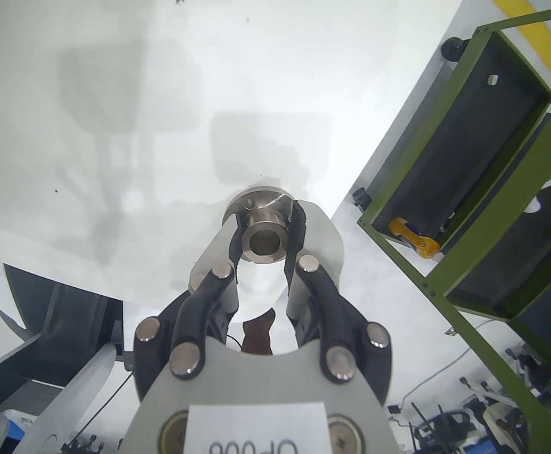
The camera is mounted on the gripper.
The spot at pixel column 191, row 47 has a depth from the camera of 100 mm.
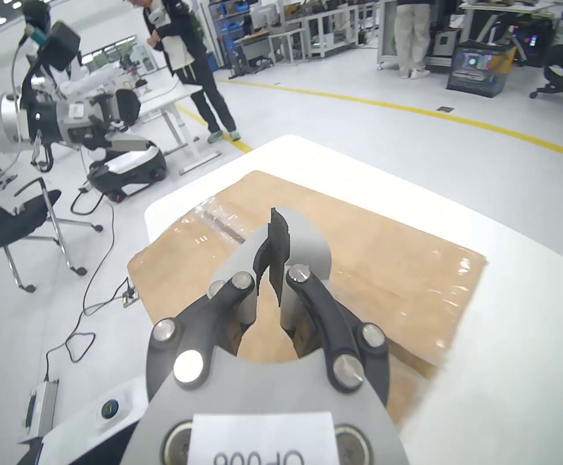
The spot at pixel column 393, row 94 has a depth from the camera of 2273 mm.
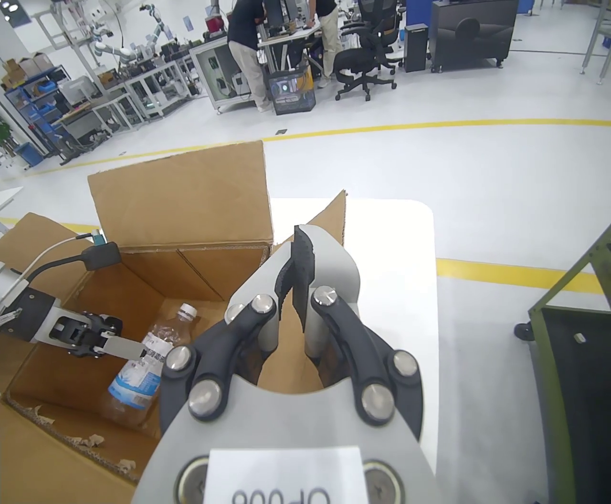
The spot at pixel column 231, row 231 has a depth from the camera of 293 mm.
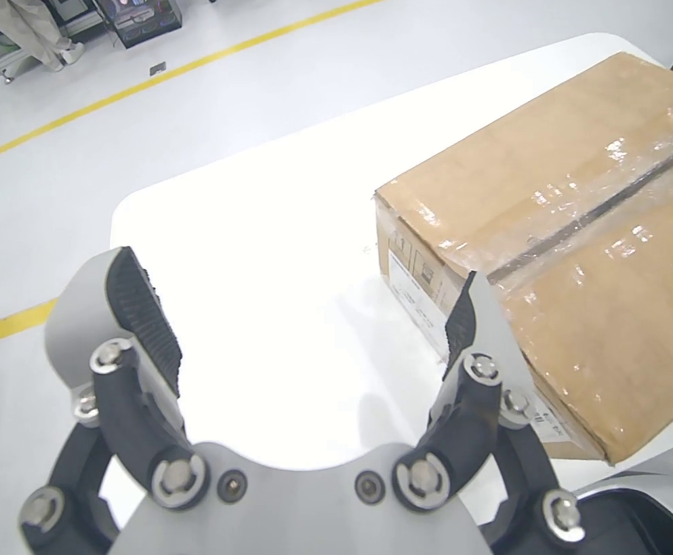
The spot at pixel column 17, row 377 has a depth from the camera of 1089 mm.
